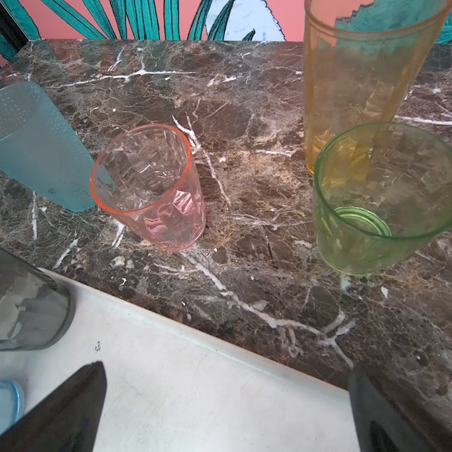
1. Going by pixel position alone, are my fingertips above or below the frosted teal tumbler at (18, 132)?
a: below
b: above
a: below
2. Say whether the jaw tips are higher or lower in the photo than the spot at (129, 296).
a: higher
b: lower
b: lower
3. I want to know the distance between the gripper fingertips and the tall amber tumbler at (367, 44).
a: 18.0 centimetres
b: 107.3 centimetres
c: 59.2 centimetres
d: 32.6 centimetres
a: 18.0 centimetres
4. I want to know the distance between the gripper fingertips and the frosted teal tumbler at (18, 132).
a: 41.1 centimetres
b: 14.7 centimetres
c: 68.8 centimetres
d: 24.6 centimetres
d: 24.6 centimetres
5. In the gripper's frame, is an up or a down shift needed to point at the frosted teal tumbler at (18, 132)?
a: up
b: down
a: up
